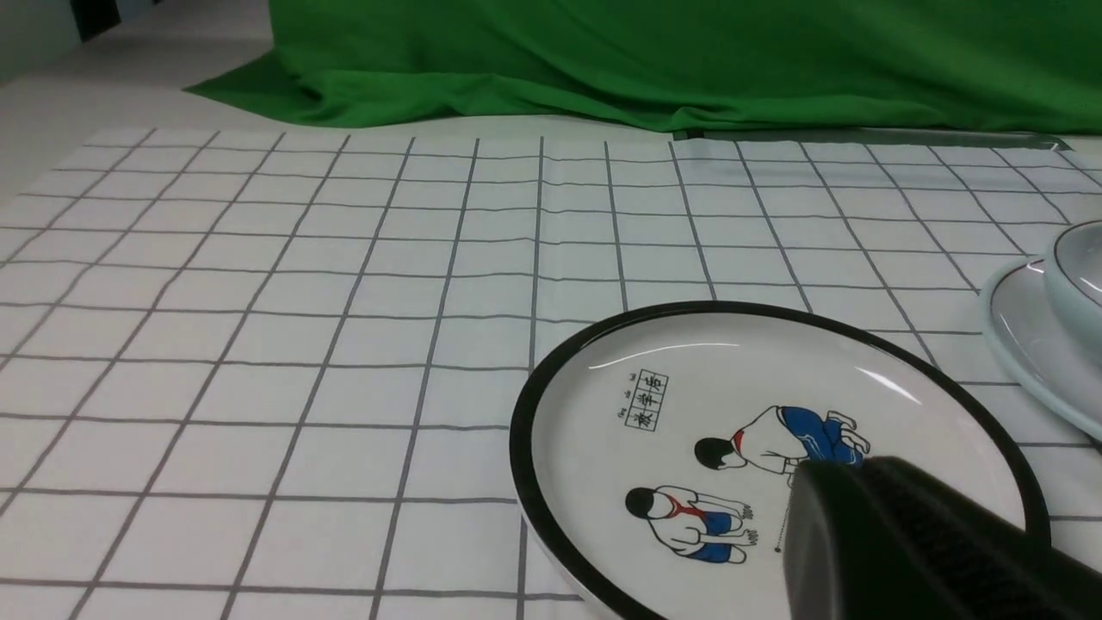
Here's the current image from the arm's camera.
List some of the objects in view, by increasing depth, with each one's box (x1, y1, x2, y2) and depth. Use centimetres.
white plate with black rim: [510, 301, 1049, 620], 30.9 cm
white saucer: [981, 257, 1102, 440], 36.7 cm
green cloth: [189, 0, 1102, 133], 60.5 cm

